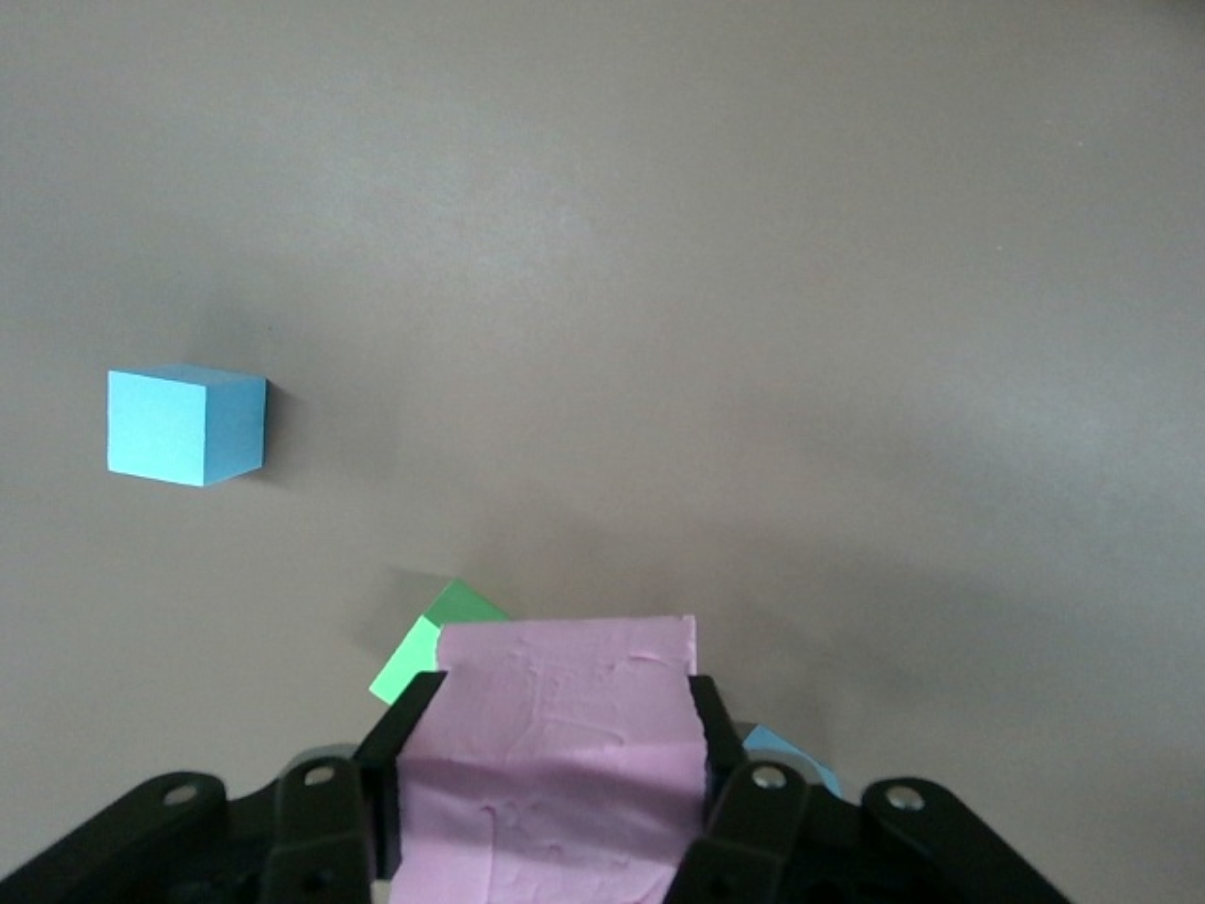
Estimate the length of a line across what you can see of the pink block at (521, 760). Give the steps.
Physical size ≈ 5.5 cm
Opposite edges: (398, 760), (706, 760)
Size in the image = 706 - 398 = 308 px
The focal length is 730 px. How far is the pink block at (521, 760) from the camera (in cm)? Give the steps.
Distance from the camera = focal length * physical size / size in the image = 730 * 5.5 / 308 = 13.0 cm
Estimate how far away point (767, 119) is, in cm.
40.3
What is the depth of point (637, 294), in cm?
42.7
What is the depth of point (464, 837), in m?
0.128
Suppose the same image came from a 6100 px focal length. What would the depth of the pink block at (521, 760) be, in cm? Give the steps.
Distance from the camera = focal length * physical size / size in the image = 6100 * 5.5 / 308 = 108.9 cm
